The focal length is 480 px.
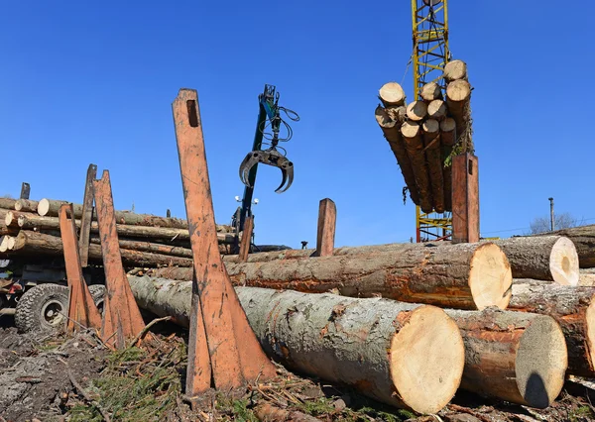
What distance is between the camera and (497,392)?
332 cm

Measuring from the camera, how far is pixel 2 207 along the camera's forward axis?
366 inches

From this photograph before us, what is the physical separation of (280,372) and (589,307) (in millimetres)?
2624

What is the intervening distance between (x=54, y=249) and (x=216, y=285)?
6.22 meters

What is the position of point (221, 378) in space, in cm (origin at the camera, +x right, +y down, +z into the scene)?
(-61, 136, 386)

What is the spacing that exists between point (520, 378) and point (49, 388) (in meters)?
4.29

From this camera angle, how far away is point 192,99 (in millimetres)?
4297

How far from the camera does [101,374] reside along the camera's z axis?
5078mm

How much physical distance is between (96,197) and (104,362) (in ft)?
7.57

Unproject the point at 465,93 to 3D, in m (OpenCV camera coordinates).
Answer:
(2.82, -1.97, 8.02)

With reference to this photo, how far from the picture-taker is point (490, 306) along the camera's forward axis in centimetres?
390

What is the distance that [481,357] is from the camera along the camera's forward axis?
3336mm

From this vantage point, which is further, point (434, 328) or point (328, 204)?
point (328, 204)

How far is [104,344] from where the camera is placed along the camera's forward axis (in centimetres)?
618

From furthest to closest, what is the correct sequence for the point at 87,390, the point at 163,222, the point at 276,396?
the point at 163,222, the point at 87,390, the point at 276,396

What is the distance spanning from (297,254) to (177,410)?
4.40 meters

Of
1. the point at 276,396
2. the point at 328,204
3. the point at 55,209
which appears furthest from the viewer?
the point at 55,209

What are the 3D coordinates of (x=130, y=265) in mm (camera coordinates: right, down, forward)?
(-3674, 1210, 10500)

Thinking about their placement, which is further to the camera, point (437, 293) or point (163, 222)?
point (163, 222)

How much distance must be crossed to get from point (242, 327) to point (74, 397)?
1.83 meters

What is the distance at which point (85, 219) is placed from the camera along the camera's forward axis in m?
9.02

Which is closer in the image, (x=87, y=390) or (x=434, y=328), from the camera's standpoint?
(x=434, y=328)

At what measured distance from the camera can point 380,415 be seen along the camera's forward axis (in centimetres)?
320
